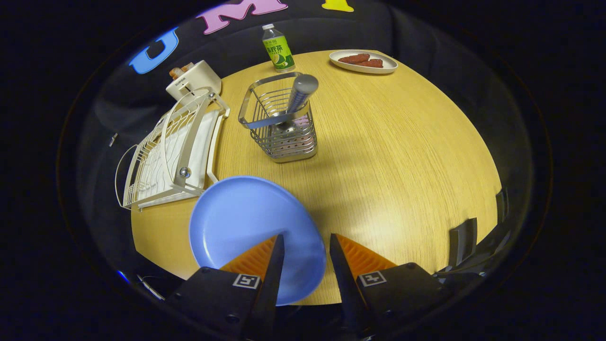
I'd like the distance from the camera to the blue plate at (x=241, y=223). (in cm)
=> 16.9 cm.
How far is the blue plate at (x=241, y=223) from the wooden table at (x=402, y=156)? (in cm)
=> 22.9 cm.
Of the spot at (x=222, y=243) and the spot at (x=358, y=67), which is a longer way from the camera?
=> The spot at (x=358, y=67).
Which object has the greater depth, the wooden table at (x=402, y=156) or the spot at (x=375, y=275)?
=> The wooden table at (x=402, y=156).
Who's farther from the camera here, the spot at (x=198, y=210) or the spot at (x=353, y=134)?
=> The spot at (x=353, y=134).
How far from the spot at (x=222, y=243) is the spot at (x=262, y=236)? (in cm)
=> 6.2 cm.
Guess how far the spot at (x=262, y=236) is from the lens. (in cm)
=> 16.2 cm.
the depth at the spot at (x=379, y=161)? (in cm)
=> 18.3 cm.
